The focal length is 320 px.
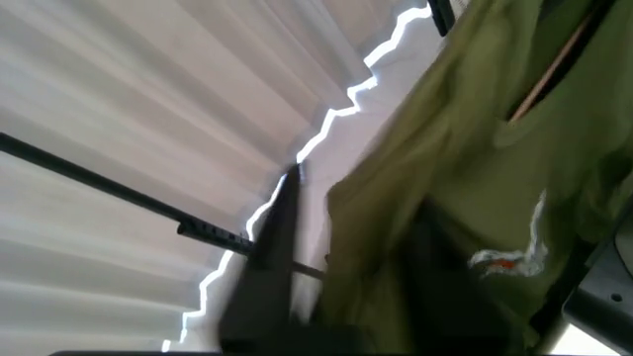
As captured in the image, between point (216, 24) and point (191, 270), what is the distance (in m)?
1.07

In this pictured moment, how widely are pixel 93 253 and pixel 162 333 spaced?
0.53m

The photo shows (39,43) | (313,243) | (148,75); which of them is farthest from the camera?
(313,243)

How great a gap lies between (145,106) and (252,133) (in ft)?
1.40

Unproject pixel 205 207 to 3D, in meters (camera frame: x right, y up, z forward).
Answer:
(-0.481, -0.123, 1.398)

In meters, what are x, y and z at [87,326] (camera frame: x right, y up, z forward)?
(-0.898, -0.583, 1.246)

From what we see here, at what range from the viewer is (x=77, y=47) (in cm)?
91.0

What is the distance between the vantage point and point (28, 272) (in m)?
1.06

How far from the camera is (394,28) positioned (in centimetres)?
156.2

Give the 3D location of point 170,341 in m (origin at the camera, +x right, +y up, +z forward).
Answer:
(-0.693, -0.779, 1.517)

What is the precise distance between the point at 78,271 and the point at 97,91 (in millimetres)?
673

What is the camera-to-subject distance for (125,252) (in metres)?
1.27

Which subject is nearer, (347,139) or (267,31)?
(267,31)

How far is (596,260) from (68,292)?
1477mm

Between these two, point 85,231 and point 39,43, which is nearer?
point 39,43

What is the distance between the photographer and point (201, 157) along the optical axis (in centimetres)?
128.3

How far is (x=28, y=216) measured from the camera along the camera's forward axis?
3.299 feet

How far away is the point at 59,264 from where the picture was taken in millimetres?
1124

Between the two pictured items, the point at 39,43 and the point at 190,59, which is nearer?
the point at 39,43

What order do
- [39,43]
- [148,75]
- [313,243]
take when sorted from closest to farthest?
1. [39,43]
2. [148,75]
3. [313,243]

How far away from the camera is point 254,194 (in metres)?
1.52

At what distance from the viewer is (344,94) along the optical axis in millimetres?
1498

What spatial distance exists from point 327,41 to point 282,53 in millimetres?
221
